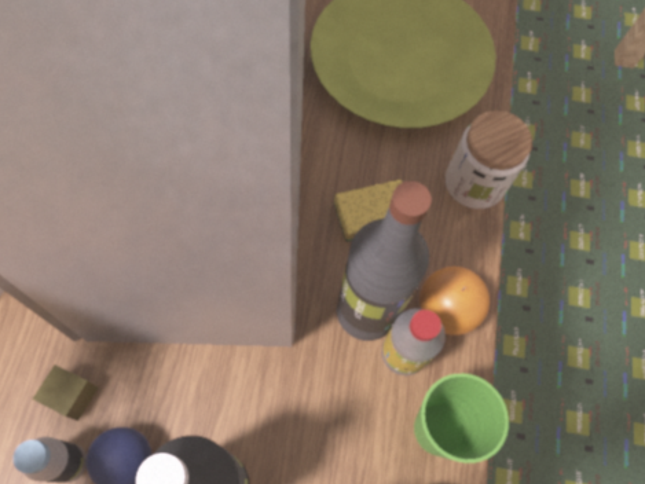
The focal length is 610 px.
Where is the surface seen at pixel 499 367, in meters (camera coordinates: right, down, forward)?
(0.460, 0.327, 1.578)

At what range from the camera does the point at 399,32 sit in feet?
3.01

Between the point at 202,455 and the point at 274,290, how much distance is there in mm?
149

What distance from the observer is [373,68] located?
2.922 feet

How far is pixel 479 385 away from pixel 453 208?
27.0cm

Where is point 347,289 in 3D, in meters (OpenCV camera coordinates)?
(0.025, 0.049, 0.629)

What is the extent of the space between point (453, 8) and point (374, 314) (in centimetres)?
53.3

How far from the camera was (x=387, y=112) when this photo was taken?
85.0cm

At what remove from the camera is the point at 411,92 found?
0.88 metres

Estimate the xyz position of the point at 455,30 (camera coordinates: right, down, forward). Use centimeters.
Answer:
(19.8, -31.3, 91.7)

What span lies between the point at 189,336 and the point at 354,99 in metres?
0.40

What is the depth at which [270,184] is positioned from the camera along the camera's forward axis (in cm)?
35.7

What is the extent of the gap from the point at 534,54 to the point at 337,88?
1370 mm

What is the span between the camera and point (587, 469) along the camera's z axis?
4.882ft

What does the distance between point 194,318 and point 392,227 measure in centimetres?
24.1

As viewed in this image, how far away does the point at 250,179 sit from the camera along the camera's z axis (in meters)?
0.35

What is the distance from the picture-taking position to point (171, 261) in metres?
0.47

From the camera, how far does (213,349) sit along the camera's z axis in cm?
72.1
